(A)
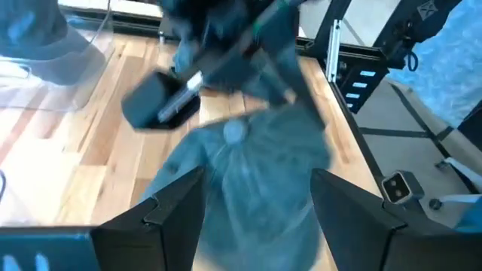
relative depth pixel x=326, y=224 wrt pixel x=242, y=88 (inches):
-3.1
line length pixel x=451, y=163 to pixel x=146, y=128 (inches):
87.2
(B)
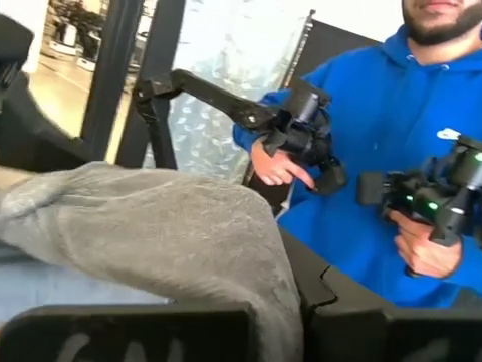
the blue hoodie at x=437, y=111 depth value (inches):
25.2
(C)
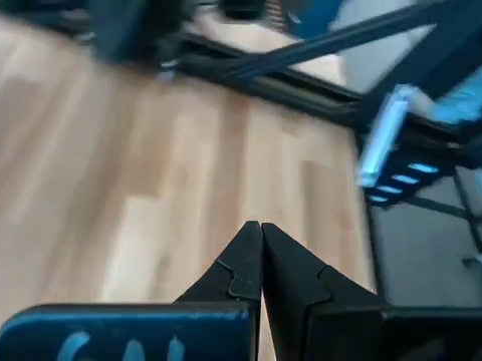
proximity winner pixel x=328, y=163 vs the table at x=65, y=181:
table at x=65, y=181
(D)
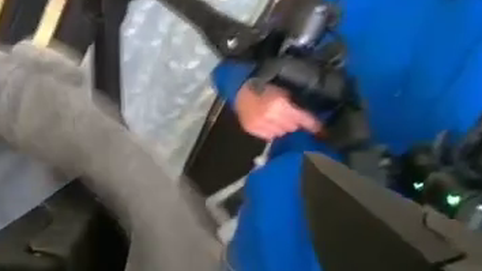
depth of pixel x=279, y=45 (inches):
23.2
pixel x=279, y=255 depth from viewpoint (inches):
29.5
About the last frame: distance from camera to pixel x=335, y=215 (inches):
3.6
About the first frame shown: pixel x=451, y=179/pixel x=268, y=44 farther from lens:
pixel x=451, y=179
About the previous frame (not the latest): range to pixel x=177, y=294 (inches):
12.9
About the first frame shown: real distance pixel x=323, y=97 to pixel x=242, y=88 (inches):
17.8
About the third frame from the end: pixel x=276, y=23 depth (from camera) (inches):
85.0
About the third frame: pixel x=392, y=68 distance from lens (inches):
17.9
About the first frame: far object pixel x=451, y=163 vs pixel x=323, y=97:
pixel x=451, y=163
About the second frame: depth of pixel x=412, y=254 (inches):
21.3
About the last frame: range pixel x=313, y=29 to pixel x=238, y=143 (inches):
68.4
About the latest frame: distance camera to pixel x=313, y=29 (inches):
22.7
